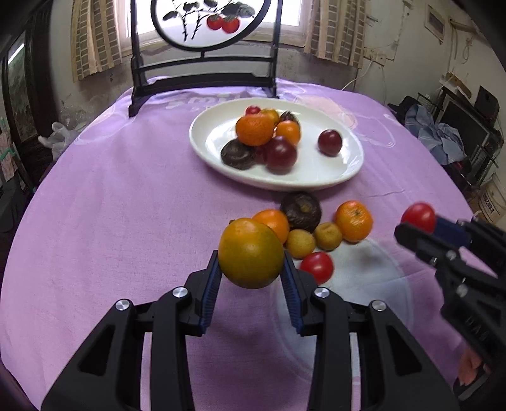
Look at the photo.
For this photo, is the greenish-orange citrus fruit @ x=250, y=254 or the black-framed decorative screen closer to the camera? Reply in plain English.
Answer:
Of the greenish-orange citrus fruit @ x=250, y=254 and the black-framed decorative screen, the camera is closer to the greenish-orange citrus fruit.
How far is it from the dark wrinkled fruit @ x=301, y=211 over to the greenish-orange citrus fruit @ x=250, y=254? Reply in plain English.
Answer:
Taking depth into account, the dark wrinkled fruit @ x=301, y=211 and the greenish-orange citrus fruit @ x=250, y=254 are 101 mm apart.
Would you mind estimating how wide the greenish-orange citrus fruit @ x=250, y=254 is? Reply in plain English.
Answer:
The width of the greenish-orange citrus fruit @ x=250, y=254 is 37 mm.
